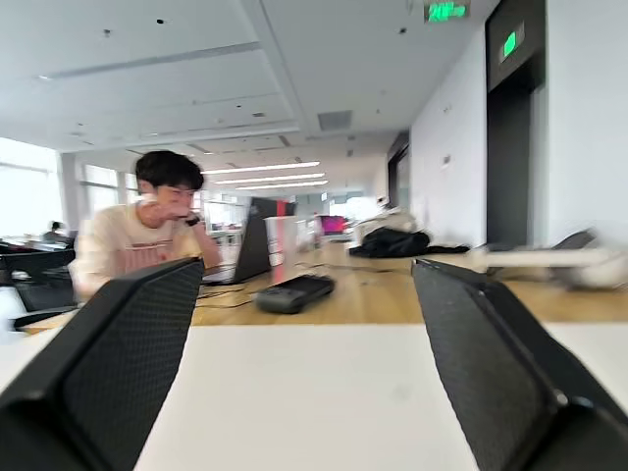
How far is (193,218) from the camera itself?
103.4cm

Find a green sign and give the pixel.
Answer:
(447, 11)

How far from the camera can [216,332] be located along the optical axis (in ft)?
1.493

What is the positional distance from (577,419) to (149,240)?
1158 millimetres

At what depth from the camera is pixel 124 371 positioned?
6.2 cm

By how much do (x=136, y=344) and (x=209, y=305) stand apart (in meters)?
0.582

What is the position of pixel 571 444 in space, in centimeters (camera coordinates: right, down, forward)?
(3.9, 3.0, 4.5)

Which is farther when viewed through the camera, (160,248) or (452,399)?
(160,248)

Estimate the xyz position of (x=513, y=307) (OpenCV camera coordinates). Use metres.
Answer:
(0.041, 0.012, 0.062)

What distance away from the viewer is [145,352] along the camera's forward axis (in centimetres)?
6.9

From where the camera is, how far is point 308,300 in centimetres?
53.9

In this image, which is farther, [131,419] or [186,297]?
[186,297]

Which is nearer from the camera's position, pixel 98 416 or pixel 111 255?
pixel 98 416

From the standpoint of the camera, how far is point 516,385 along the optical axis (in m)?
0.053

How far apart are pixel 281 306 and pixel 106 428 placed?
458mm

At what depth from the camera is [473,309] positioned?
0.065 metres

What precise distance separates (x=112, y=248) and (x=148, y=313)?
108.8 cm

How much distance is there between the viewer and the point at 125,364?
0.062 m
